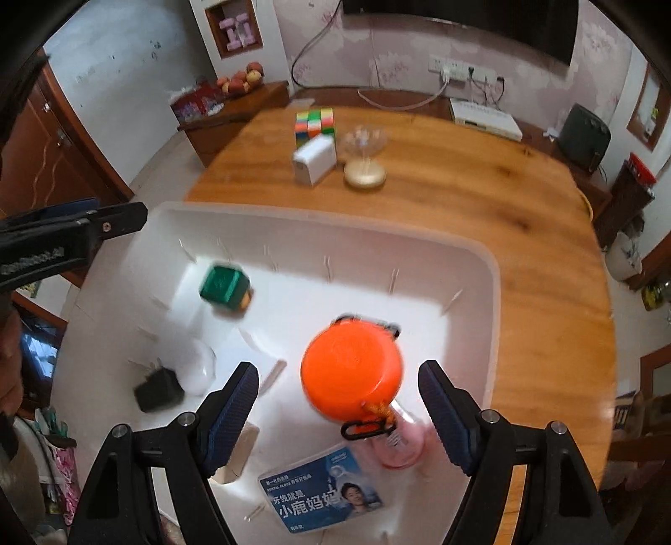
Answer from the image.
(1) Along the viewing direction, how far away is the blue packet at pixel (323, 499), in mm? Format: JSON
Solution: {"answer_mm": 133}
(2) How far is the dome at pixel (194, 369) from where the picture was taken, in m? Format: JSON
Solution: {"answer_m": 0.201}
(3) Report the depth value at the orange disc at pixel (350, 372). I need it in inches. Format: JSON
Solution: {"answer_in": 6.4}
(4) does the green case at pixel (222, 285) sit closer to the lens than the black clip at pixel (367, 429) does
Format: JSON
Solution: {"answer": false}
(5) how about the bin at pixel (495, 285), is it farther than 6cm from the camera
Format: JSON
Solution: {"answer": true}
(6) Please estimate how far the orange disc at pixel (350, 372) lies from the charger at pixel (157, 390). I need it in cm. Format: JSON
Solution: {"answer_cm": 18.7}
